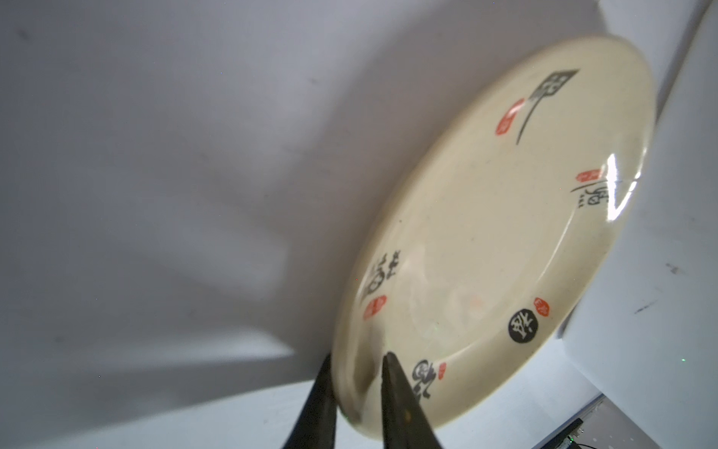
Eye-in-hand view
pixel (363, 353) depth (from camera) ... 8.8 centimeters
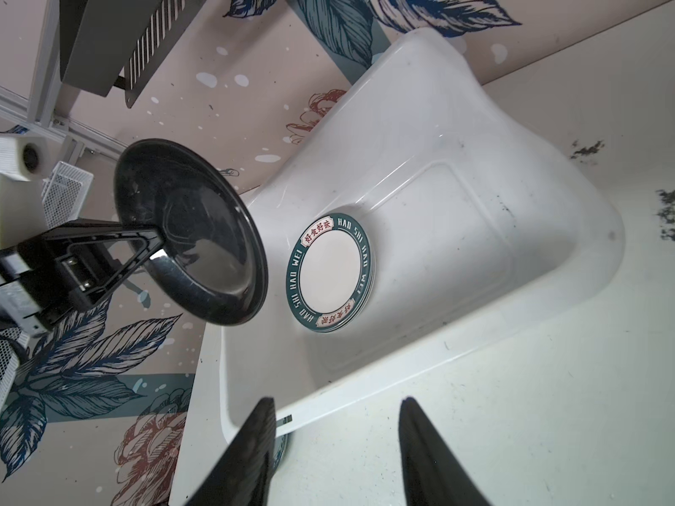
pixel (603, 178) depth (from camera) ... 29.3 centimeters
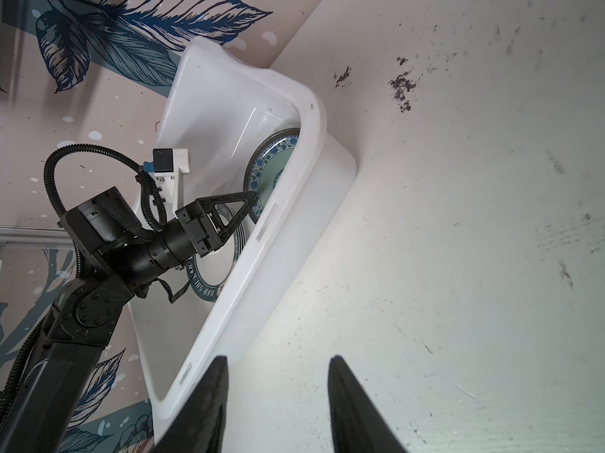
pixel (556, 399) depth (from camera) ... 22.4 centimeters
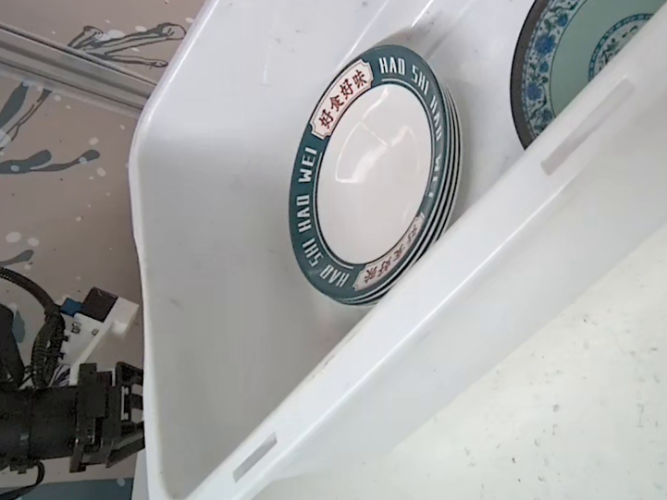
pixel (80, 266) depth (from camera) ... 85.0 centimeters
